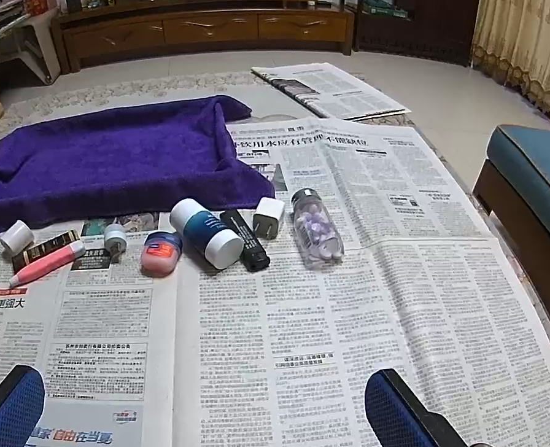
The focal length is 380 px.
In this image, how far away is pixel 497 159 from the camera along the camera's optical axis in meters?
0.87

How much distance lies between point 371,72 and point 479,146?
0.82 metres

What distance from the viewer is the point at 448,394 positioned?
270 mm

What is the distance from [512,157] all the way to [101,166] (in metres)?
0.90

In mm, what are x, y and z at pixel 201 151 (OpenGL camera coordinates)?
(-97, 98, -496)

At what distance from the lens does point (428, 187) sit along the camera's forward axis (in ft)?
1.59

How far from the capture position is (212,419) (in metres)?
0.25

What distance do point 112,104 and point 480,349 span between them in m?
0.68

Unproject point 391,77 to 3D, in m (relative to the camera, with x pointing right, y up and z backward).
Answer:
(0.713, 0.858, -2.050)

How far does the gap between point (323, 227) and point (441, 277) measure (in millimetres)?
135

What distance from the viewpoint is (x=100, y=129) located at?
531 mm

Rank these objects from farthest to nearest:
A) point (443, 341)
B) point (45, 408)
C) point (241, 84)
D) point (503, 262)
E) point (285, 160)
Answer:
point (241, 84) > point (285, 160) > point (503, 262) > point (443, 341) > point (45, 408)

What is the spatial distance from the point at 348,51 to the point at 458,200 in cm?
210.9

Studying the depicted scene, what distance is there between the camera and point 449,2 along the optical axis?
86.90 inches

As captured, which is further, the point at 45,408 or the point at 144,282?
the point at 144,282

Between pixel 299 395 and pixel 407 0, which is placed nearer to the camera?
pixel 299 395

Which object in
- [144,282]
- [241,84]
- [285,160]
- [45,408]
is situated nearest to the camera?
[45,408]

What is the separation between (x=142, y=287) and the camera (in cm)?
33.2

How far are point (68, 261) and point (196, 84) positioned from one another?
475 mm

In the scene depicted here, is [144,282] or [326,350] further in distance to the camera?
[144,282]

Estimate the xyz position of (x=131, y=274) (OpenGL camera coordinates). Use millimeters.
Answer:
(-137, -48, -341)

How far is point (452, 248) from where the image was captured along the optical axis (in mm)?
397

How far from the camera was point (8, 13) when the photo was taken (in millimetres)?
1285
